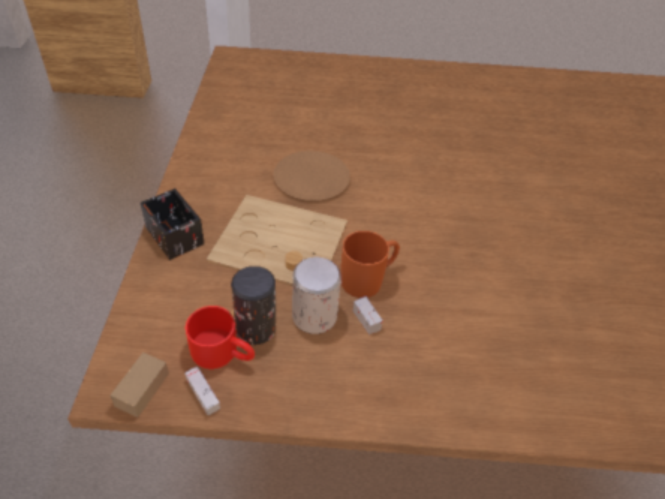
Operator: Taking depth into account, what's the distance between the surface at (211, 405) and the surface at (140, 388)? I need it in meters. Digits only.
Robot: 0.104
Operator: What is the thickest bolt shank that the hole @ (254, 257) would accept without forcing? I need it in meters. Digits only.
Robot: 0.038
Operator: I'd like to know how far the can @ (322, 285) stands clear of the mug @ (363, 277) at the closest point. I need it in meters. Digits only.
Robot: 0.035
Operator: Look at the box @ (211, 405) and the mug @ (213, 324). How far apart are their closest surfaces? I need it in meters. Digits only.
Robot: 0.010
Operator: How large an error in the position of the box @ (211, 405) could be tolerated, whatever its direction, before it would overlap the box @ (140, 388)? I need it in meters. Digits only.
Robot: 0.029
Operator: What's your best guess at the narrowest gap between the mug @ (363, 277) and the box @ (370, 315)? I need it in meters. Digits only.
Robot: 0.015
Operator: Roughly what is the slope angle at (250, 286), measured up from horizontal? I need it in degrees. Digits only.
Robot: 0
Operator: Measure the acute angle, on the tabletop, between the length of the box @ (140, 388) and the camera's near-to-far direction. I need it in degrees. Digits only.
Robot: 19
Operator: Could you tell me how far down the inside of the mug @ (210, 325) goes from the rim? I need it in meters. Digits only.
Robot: 0.057
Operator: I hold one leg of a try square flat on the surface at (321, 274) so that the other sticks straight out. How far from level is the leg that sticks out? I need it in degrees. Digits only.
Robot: 90
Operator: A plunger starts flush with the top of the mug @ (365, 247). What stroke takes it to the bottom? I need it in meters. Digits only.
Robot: 0.085
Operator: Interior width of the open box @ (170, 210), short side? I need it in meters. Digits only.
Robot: 0.058
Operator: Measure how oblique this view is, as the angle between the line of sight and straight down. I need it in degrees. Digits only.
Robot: 43
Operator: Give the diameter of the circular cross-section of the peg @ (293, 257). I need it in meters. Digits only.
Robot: 0.031
